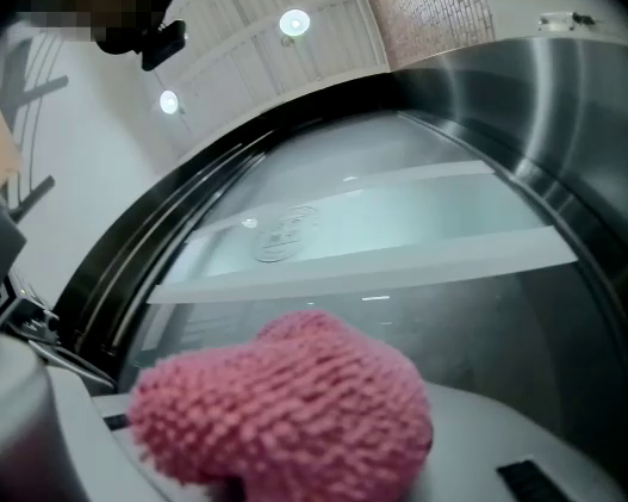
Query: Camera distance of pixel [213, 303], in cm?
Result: Depth: 22.5 cm.
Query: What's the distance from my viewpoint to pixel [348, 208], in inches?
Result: I'd estimate 9.9 in.
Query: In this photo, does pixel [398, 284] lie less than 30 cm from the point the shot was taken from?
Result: yes
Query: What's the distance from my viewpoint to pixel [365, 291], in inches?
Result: Roughly 5.9 in.
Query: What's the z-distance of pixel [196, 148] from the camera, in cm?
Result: I'd say 401.4 cm.
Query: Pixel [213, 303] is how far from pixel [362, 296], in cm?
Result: The distance is about 20.0 cm.
